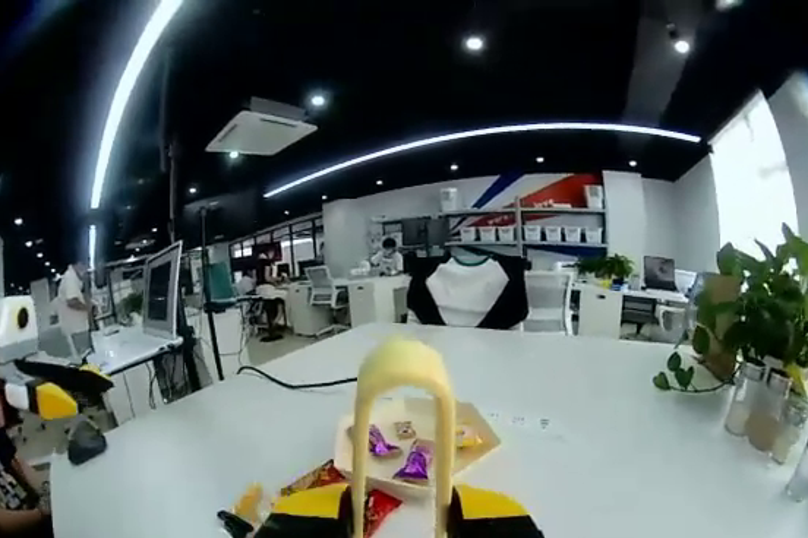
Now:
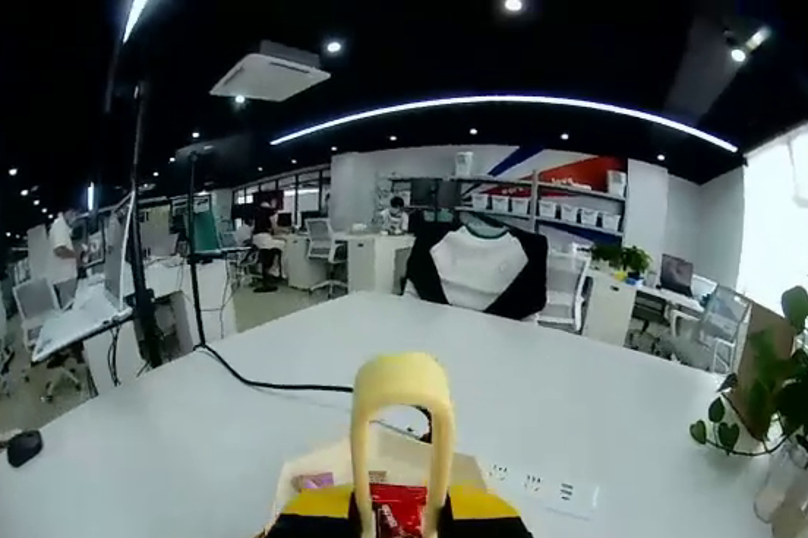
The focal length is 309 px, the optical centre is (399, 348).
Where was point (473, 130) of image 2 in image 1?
[454, 166]
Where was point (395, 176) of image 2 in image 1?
[386, 218]
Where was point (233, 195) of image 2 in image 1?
[229, 249]
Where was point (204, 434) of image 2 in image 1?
[264, 420]
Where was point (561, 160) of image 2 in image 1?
[540, 183]
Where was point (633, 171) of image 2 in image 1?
[608, 182]
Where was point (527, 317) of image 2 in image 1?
[514, 327]
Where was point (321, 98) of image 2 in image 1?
[309, 150]
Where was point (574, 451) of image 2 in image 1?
[550, 403]
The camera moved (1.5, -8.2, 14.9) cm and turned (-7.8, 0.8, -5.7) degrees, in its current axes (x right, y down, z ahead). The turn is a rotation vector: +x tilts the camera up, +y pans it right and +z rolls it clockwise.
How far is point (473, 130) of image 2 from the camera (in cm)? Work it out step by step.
Match in image 1: (454, 166)
Lens distortion: too large to triangulate
Estimated depth: about 394.5 cm
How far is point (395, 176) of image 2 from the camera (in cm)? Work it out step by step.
Match in image 1: (386, 218)
Lens distortion: too large to triangulate
Estimated depth: about 508.6 cm
